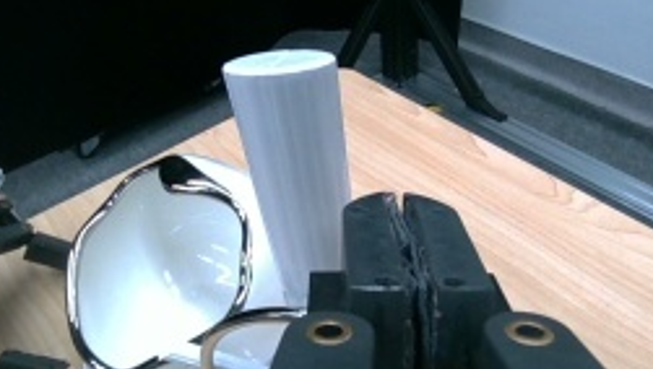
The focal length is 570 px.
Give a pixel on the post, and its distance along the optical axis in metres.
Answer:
(292, 154), 0.103 metres

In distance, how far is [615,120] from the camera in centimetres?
144.8

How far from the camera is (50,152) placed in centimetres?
152.3

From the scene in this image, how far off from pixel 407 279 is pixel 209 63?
5.555ft

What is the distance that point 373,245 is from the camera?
0.294 ft

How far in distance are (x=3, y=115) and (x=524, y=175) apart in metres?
1.339

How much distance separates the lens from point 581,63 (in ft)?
5.086

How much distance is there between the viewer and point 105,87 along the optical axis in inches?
60.03

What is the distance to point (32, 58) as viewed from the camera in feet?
4.491

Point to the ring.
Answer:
(227, 344)

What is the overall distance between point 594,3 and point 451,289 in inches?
63.11

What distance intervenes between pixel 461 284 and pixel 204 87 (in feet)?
5.630

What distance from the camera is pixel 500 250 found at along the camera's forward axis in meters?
0.396

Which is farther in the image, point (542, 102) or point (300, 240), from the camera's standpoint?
point (542, 102)

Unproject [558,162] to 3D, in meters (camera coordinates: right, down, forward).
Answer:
(0.567, -0.053, 1.365)

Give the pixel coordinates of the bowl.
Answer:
[159,271]

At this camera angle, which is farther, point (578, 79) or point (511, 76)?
point (511, 76)

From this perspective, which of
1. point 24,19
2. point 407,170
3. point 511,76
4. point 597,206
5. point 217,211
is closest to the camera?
point 217,211

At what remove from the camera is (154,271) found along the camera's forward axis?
361mm

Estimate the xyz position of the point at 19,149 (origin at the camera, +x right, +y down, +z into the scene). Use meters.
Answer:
(-0.779, -0.088, 1.463)
